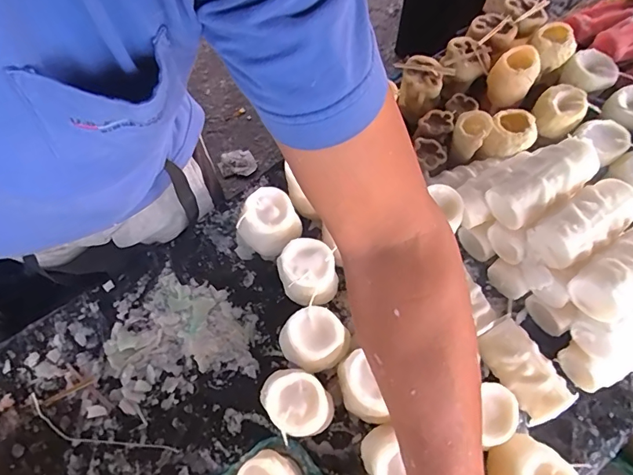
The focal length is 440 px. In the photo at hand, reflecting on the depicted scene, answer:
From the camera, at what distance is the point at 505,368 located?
1.728 ft

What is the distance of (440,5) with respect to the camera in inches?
50.75

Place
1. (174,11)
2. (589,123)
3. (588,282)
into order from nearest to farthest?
(174,11), (588,282), (589,123)

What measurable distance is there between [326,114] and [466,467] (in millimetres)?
258

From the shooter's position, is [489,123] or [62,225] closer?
[62,225]

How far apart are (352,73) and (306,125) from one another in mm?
37

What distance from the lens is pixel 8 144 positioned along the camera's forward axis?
10.21 inches

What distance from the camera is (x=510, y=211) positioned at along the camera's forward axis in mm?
504

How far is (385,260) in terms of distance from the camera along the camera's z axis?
31.2 centimetres

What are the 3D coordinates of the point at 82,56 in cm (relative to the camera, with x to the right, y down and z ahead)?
(-12.0, -9.3, 22.8)

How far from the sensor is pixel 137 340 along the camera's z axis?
1.937 ft

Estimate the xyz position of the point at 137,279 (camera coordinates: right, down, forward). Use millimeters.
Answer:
(-255, 60, 631)

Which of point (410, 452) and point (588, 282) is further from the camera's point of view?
point (588, 282)

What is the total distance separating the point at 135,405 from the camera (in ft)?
1.845

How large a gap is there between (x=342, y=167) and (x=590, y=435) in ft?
1.661

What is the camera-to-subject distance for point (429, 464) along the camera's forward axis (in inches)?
12.25

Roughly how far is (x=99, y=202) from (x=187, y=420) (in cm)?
32.1

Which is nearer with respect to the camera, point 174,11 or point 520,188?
point 174,11

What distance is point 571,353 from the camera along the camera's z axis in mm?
544

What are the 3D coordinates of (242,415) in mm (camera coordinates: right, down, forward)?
(-94, 225, 561)

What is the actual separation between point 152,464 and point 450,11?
1.321m

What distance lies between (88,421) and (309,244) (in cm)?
35.3

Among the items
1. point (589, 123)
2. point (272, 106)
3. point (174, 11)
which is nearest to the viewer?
point (174, 11)
